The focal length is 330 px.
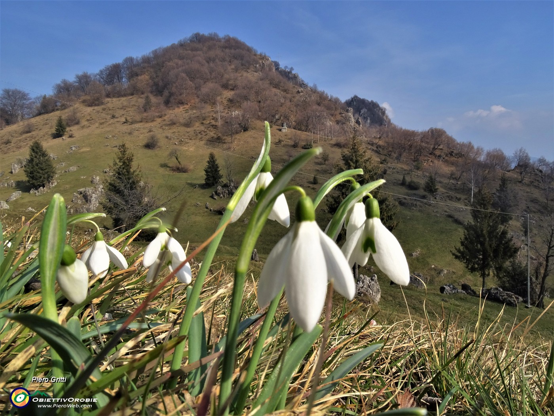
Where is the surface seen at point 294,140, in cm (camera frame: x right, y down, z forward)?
(257, -979, 4791)

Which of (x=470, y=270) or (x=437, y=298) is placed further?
(x=470, y=270)

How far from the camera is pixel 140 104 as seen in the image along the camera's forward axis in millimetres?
65938

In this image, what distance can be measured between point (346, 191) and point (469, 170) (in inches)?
1409

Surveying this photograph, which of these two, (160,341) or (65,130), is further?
(65,130)

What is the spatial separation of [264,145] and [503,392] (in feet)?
5.17

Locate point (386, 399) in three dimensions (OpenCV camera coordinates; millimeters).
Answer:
(454, 793, 1360)

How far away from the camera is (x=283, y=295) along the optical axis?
259 centimetres

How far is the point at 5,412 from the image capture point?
3.01 ft

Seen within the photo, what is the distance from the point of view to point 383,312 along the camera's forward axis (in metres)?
9.05

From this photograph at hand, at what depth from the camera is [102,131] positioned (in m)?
52.0

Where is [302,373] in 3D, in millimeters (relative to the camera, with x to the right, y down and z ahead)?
(98, 643, 1276)

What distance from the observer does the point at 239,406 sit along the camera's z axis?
2.98 ft

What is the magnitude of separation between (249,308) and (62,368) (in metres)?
1.53

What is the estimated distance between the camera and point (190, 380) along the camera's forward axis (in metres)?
0.98

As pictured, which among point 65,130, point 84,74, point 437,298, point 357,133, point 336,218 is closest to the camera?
point 336,218

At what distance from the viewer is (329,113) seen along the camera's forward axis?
69.6 m

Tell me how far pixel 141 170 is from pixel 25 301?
86.2ft

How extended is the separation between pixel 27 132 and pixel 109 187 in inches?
1805

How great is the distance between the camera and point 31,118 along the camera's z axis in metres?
62.7

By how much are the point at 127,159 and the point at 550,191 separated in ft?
159

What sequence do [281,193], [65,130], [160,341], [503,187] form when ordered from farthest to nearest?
[65,130] > [503,187] > [160,341] > [281,193]

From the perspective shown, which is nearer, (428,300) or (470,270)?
(428,300)
